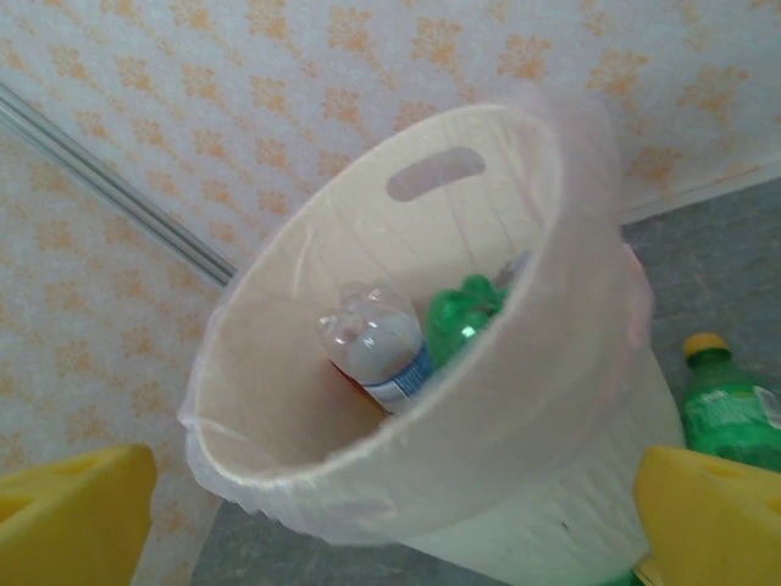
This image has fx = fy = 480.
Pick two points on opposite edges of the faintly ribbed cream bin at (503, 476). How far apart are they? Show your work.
True size ≈ 23.9 cm
Edge pixels: (396, 541), (535, 87)
Size in the image = √((535 - 396)² + (541 - 87)²) = 475 px
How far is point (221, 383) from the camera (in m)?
0.304
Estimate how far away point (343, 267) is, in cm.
41.2
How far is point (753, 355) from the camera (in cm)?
39.2
